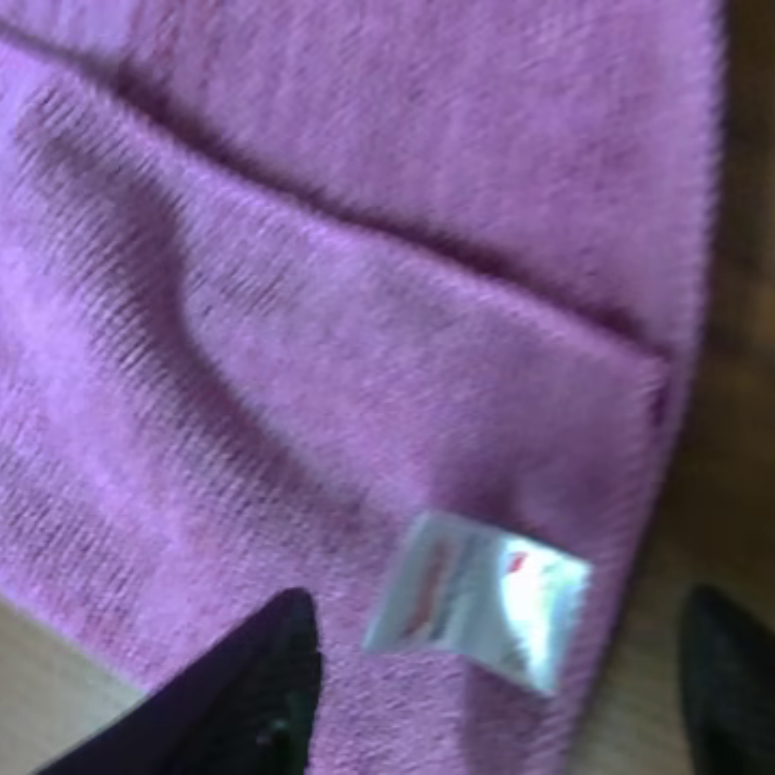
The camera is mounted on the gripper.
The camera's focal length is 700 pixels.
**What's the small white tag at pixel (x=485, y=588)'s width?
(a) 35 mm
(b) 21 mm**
(b) 21 mm

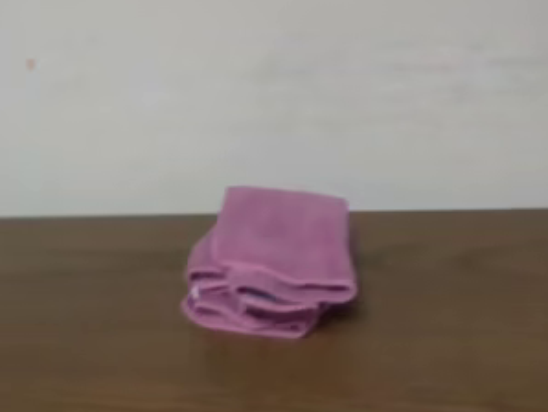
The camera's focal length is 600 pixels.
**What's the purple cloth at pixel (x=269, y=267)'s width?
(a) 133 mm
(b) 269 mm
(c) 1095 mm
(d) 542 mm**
(a) 133 mm

